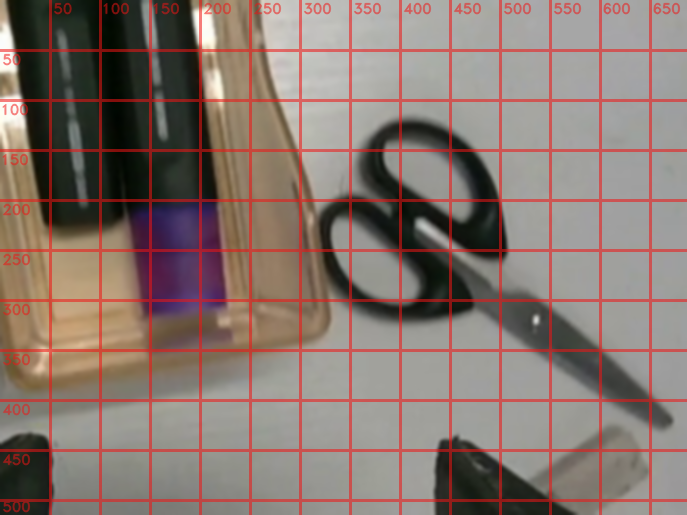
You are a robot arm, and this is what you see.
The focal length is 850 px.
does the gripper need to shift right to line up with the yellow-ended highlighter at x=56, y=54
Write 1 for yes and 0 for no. 0
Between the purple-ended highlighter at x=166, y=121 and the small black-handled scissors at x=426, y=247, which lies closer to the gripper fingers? purple-ended highlighter
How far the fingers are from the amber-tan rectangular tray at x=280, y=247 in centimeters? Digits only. 10.5
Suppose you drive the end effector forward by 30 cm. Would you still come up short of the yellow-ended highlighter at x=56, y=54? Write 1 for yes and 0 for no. 0
